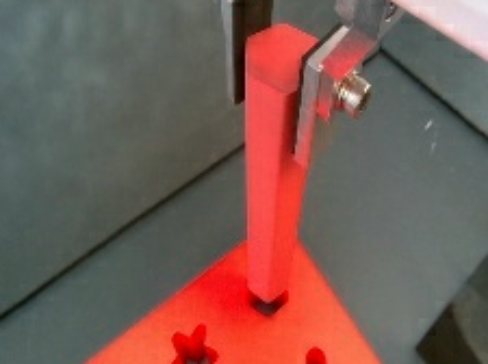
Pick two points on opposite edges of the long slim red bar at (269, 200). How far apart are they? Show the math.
Physical size ≈ 14.3 cm
Edges: (262, 297), (283, 25)
Apparent size = √((283 − 262)² + (297 − 25)²) = 273 px
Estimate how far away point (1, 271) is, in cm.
31.5
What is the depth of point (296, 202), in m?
0.177
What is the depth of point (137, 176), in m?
0.369
